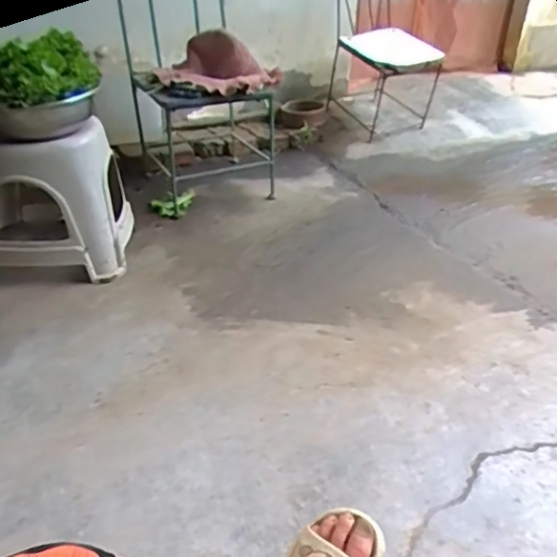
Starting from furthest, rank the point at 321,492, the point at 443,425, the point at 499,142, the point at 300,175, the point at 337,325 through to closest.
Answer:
the point at 499,142
the point at 300,175
the point at 337,325
the point at 443,425
the point at 321,492

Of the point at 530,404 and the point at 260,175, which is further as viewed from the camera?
the point at 260,175

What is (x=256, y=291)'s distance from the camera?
1245 millimetres

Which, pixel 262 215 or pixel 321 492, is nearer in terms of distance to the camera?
pixel 321 492

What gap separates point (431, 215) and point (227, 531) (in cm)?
106.4

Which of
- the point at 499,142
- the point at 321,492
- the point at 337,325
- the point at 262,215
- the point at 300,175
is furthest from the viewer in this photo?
the point at 499,142

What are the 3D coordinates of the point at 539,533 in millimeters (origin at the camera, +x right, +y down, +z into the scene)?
(368, 360, 805)

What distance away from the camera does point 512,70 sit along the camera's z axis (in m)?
2.42

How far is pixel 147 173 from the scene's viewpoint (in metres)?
1.57

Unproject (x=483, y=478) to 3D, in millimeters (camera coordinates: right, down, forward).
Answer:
(313, 306, 873)

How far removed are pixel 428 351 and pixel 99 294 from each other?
70.5 cm

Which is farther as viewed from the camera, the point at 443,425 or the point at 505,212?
the point at 505,212

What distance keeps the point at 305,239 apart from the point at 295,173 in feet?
1.14

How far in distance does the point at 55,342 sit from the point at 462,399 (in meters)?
0.76

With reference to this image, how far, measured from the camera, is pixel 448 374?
1076 millimetres

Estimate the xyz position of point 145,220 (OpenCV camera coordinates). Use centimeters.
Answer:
(-33.8, -14.7, 144.9)

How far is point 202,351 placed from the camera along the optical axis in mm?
1096

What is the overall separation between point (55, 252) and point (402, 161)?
1.13 m

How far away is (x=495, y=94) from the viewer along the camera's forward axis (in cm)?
226.3

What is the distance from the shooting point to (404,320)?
3.900 ft

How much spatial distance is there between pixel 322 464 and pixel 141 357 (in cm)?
41.0

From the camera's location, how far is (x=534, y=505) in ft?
2.76

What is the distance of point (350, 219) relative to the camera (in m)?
1.51
